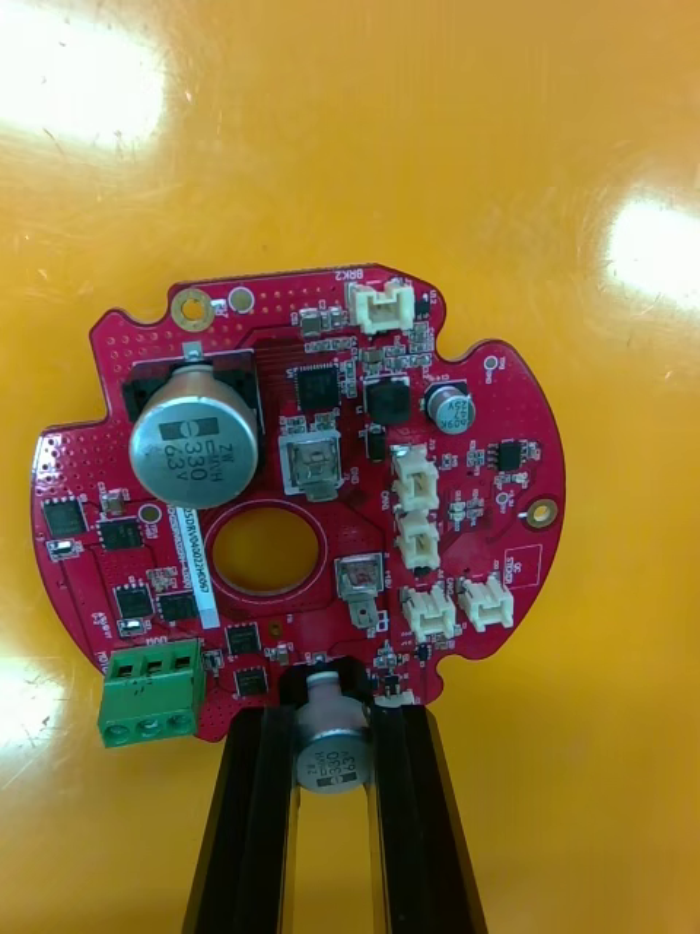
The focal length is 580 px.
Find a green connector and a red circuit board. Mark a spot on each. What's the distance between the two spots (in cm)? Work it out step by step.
Green connector: pixel (164, 689), depth ≈ 9.2 cm
Red circuit board: pixel (492, 523), depth ≈ 10.2 cm
Gap in the image plane ≈ 6.1 cm
Depth gap = 10.2 − 9.2 = 1.0 cm
Straight-line distance = √(gap in the image plane² + depth gap²) = √(6.1² + 1.0²) = 6.2 cm
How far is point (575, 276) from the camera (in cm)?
10.9
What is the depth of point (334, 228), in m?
0.096
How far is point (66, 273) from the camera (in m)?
0.087
